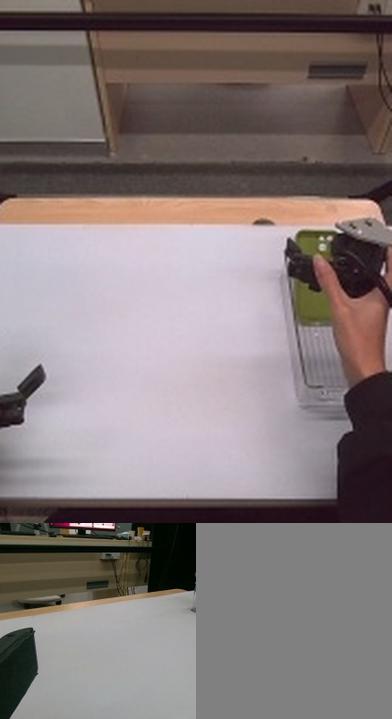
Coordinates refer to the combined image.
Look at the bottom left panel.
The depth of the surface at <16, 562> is 1.3 m.
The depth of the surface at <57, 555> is 1.4 m.
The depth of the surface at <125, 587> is 1.8 m.
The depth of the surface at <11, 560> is 1.3 m.
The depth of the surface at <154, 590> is 1.6 m.
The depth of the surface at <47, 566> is 1.4 m.
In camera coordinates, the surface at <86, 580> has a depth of 1.6 m.
